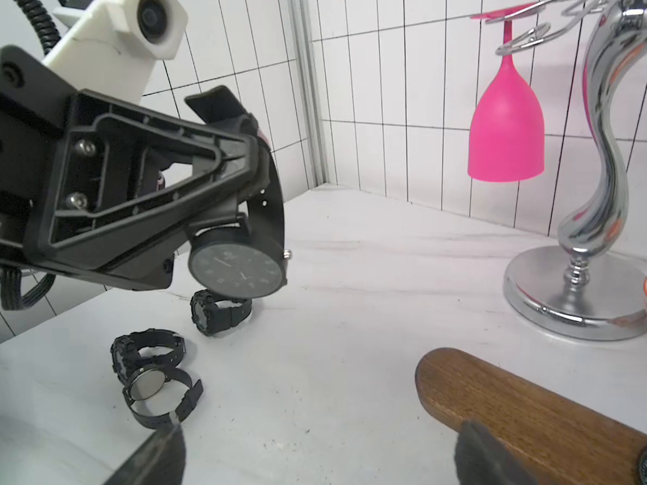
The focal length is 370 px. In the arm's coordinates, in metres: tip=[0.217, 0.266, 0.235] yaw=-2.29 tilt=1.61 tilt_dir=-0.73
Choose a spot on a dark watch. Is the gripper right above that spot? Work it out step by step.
Dark watch: pixel (236, 266)
Spot straight below the gripper: below the picture
Error right in the picture ~ -0.032 m
Error up in the picture ~ 0.070 m
Picture right, in the arm's axes = (cos(yaw), sin(yaw)) = (cos(-2.29), sin(-2.29)) = (-0.659, -0.752)
Picture up, in the arm's axes = (-sin(yaw), cos(yaw)) = (0.752, -0.659)
Move = error right * picture right + error up * picture up = -0.032 * (-0.659, -0.752) + 0.070 * (0.752, -0.659) = (0.074, -0.022) m
Goal = tip + move = (0.217, 0.266) + (0.074, -0.022) = (0.291, 0.244) m
Length of the move = sqrt(0.074**2 + (-0.022)**2) = 0.077 m
Lined up (within 0.02 m)? 0.077 >= 0.02, so no
